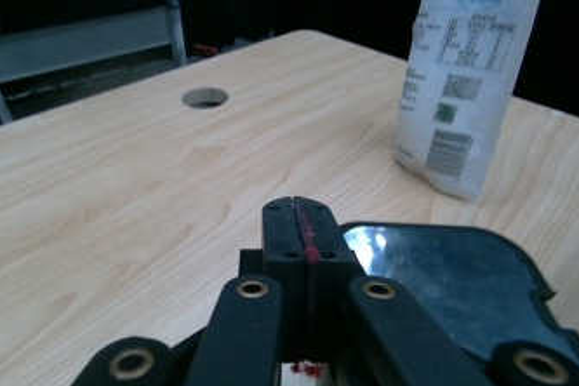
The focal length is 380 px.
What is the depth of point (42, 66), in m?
1.390
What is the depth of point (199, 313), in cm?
21.2
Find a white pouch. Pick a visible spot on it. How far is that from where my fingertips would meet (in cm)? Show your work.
Where the fingertips would meet: at (290, 230), depth: about 11.2 cm
White pouch: at (472, 32), depth: about 23.4 cm
Ahead = object depth - fingertip depth = 23.4 - 11.2 = 12.2 cm
Right of the fingertips: about 12.6 cm
Down from the fingertips: about -11.7 cm
Distance = sqrt(ahead^2 + right^2 + down^2) = sqrt(12.2^2 + 12.6^2 + (-11.7)^2) = 21.1 cm
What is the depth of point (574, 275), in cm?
23.1
